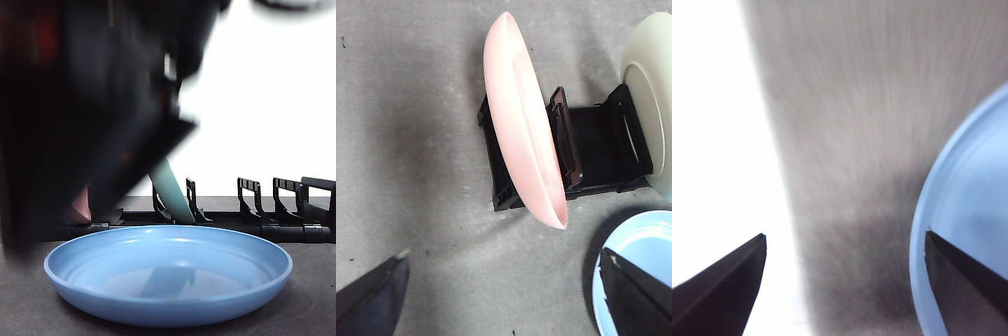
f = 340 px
Of the rack located at (x=597, y=148) and the pink plate located at (x=525, y=120), the one the claw is nearest to is the pink plate.
The remaining forward travel before the fingers are even with the blue plate located at (x=671, y=275) is 239 mm.
The left-right offset of the blue plate located at (x=671, y=275) with respect to the end effector is 201 mm to the right.
The gripper's vertical error to the blue plate located at (x=671, y=275), expressed in its own frame, is 183 mm down.
